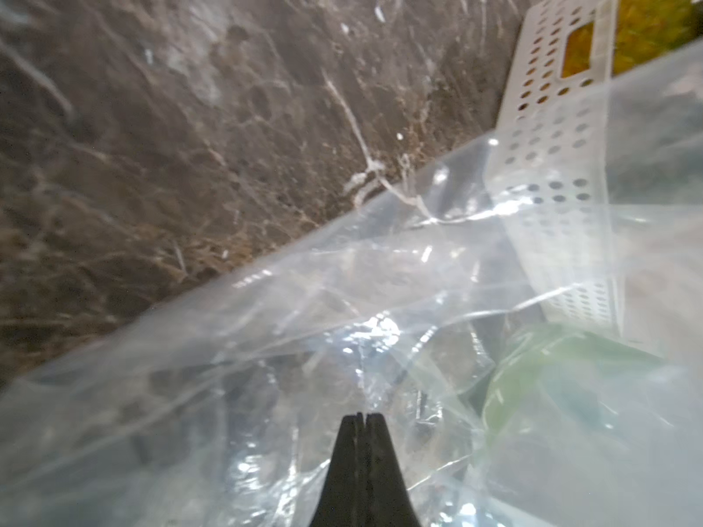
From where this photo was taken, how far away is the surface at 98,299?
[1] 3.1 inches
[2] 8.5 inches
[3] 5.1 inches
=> 1
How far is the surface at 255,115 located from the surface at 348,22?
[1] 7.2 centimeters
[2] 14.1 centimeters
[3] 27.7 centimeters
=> 1
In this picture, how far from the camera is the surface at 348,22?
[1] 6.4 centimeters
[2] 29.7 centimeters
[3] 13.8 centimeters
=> 3
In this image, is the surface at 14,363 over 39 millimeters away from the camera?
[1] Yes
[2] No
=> 1
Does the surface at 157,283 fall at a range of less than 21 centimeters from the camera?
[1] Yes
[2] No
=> 1
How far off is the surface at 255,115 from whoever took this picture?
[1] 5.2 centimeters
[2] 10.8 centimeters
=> 2
